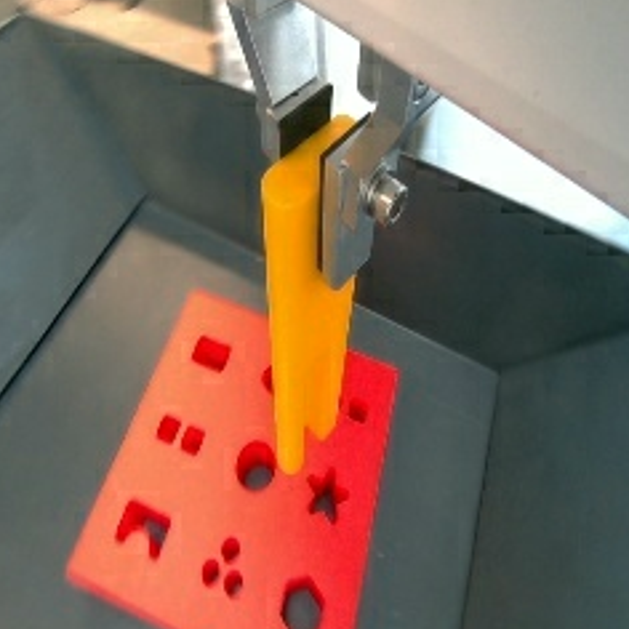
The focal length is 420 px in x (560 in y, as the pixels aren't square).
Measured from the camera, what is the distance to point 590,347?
41.8 centimetres

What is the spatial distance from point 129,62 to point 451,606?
0.541 metres

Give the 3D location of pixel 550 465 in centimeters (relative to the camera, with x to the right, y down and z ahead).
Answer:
(21.8, 10.4, 38.7)

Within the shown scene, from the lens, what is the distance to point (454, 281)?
1.490 ft

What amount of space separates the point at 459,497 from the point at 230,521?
23.0 centimetres

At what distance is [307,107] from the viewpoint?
138mm

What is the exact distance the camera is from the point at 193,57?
17.89 inches

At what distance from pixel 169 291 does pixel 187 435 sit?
174mm

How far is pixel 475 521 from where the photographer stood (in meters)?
0.413

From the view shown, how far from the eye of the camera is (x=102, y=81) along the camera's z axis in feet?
1.625

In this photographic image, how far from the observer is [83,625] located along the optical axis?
0.352m

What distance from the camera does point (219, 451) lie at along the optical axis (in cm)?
37.5

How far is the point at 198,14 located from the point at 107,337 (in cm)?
31.2

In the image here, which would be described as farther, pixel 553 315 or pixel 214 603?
pixel 553 315

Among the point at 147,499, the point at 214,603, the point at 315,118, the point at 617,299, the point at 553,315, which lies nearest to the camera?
the point at 315,118

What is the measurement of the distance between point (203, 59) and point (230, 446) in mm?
314

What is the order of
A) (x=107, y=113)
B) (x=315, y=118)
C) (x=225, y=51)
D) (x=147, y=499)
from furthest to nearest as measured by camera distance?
(x=107, y=113), (x=225, y=51), (x=147, y=499), (x=315, y=118)

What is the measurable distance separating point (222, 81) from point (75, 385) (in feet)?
0.969

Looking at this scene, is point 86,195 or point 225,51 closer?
point 225,51

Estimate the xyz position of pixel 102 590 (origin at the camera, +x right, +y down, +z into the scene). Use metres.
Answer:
(-0.169, 0.165, 0.322)

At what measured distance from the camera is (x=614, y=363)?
0.393 m

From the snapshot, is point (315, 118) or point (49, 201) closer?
point (315, 118)

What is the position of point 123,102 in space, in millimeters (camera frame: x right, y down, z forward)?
(-233, -194, 499)
